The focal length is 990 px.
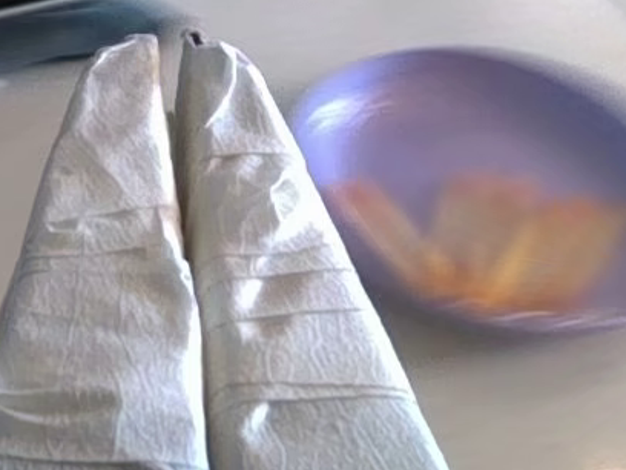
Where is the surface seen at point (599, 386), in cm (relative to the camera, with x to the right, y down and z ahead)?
(11.8, 6.3, 47.9)

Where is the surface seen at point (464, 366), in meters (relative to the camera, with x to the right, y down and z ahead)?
(0.062, 0.056, 0.472)

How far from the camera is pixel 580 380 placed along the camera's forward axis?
0.479m

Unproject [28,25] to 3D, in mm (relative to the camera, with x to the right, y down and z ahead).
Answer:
(-159, -118, 536)

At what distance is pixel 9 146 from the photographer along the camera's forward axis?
1.621 feet

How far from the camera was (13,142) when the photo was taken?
0.496 metres

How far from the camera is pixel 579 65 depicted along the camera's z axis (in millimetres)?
614

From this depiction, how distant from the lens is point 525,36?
627 millimetres

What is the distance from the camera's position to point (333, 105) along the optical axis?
1.785ft

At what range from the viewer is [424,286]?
0.482 m

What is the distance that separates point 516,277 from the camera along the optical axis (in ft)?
1.643

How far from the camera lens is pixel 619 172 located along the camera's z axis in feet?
1.803

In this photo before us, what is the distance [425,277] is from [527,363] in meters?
0.056
